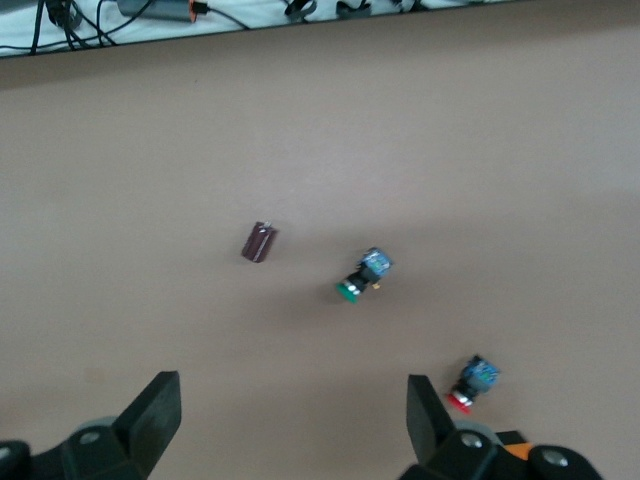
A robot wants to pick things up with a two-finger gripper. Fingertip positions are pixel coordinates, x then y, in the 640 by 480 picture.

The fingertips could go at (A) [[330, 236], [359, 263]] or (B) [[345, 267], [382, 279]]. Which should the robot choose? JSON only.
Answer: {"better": "B", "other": "finger_hits_object"}

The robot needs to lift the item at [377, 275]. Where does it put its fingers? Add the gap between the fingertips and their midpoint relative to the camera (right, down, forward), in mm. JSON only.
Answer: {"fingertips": [[349, 260], [377, 287]], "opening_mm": 55, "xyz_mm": [58, 45, 545]}

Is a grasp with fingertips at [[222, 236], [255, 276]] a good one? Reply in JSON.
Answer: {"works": false, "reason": "slips"}

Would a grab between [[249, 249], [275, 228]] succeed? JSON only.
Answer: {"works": false, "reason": "finger_hits_object"}

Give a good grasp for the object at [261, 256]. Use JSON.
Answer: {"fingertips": [[244, 233], [277, 249]]}

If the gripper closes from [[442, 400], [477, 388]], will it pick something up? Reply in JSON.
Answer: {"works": false, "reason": "finger_hits_object"}

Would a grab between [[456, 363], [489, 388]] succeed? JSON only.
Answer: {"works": true}

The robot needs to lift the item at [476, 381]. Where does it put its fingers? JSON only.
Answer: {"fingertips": [[446, 369], [493, 392]]}

